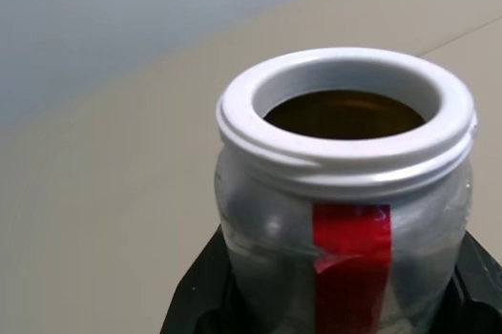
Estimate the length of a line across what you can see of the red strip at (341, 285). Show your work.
True size ≈ 1.2 cm
Edge pixels: (315, 285), (385, 285)
Size in the image = 385 - 315 = 70 px
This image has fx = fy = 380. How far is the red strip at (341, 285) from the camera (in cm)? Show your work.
Distance from the camera = focal length · true size / size in the image = 380 · 1.2 / 70 = 6.5 cm
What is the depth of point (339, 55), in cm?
8.4
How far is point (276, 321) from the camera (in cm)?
7.9
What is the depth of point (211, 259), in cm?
9.1
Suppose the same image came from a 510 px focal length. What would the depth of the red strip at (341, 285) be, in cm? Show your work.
Distance from the camera = focal length · true size / size in the image = 510 · 1.2 / 70 = 8.7 cm
